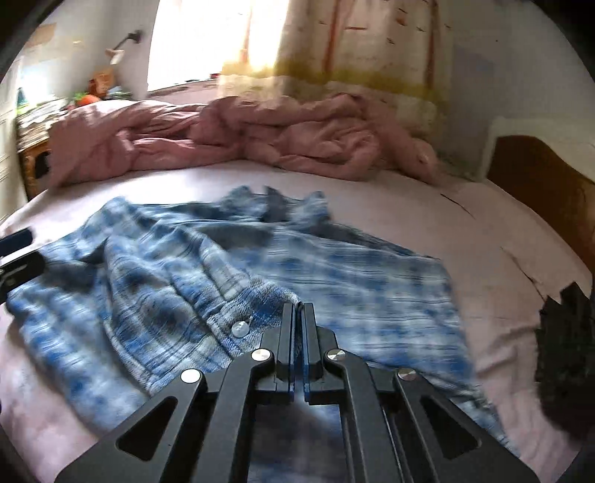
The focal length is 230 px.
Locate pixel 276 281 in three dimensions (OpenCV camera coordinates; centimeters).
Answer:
(-2.2, 3.6, 26.4)

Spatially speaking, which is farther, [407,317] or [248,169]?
[248,169]

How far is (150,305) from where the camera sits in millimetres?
149

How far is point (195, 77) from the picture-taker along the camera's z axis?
42.02 inches

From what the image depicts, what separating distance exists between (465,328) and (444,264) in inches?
5.36

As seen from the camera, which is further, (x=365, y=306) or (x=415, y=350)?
(x=365, y=306)

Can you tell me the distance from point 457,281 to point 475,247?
0.171m

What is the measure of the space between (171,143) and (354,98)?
0.662 metres

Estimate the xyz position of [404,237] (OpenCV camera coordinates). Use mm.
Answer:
(193, -23, 373)

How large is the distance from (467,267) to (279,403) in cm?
39.3

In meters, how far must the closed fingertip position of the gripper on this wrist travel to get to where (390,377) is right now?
0.072

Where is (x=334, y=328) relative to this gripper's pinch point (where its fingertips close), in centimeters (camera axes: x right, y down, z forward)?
(3.4, 3.6, 7.2)

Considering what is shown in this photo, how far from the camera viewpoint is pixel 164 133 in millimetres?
587

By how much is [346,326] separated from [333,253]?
131 millimetres

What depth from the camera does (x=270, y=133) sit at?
2.066ft

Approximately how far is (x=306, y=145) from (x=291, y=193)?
0.205m

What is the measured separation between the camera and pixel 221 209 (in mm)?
371

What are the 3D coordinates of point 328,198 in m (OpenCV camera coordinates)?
(0.068, -0.109, 0.469)

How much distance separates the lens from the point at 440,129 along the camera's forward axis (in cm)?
83.4

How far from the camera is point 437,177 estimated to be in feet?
2.234

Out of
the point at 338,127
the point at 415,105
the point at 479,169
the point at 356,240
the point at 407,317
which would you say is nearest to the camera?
the point at 407,317

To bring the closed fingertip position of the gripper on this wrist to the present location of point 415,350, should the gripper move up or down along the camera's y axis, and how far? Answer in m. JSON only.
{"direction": "down", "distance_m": 0.046}

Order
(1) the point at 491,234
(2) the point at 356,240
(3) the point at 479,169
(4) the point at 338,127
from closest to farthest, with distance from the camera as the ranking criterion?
(2) the point at 356,240 < (1) the point at 491,234 < (4) the point at 338,127 < (3) the point at 479,169

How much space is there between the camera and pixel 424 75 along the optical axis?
67.5cm

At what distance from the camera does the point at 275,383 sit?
0.066 meters

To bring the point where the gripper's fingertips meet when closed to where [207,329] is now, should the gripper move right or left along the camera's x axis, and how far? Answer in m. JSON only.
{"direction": "left", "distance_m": 0.062}

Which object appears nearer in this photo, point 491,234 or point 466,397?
point 466,397
